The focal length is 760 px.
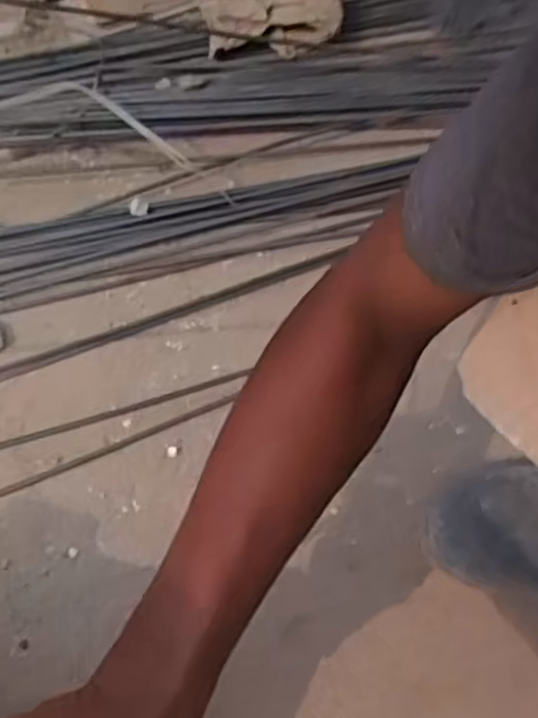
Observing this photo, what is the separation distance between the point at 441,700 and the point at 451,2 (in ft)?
2.735

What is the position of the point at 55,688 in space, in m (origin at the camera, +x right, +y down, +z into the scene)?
(-0.171, 0.262, 0.642)

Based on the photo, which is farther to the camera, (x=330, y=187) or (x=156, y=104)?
(x=156, y=104)

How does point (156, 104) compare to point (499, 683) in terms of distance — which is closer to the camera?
point (499, 683)

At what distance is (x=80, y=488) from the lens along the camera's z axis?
0.736 meters

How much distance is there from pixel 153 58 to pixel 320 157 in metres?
0.298

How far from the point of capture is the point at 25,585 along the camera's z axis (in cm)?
69.2

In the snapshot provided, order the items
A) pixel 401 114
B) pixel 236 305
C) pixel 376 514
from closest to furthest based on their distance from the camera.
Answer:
pixel 376 514
pixel 236 305
pixel 401 114

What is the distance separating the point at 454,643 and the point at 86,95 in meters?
0.760

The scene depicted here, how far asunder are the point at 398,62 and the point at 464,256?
72.9cm

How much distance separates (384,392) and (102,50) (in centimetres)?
80.8

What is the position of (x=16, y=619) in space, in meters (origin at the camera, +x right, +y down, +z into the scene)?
(-0.215, 0.220, 0.675)

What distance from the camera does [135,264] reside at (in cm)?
85.2

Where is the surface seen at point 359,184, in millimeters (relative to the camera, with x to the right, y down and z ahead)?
(105, -202, 864)

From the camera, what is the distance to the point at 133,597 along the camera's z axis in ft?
2.219

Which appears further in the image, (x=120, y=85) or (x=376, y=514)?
(x=120, y=85)

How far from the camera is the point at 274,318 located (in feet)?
2.683

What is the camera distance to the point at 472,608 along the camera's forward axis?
65.7cm

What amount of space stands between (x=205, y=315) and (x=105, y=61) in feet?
1.453

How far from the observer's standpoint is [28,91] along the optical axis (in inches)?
39.20

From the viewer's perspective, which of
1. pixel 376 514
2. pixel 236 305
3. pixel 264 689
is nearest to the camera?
pixel 264 689

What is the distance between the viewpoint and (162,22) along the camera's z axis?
3.453ft

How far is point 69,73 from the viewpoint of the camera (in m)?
1.011
